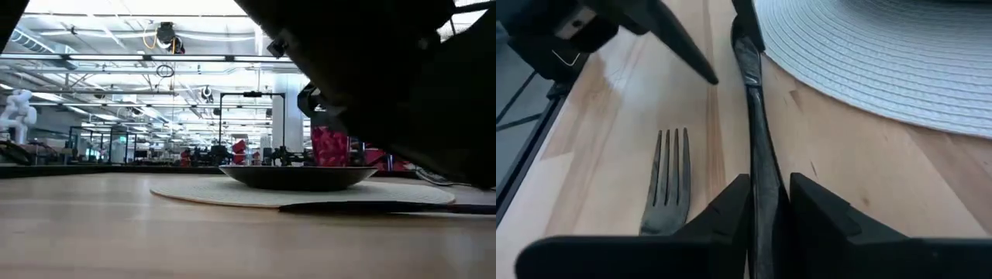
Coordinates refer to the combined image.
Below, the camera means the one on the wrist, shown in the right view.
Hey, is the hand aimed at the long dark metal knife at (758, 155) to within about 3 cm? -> yes
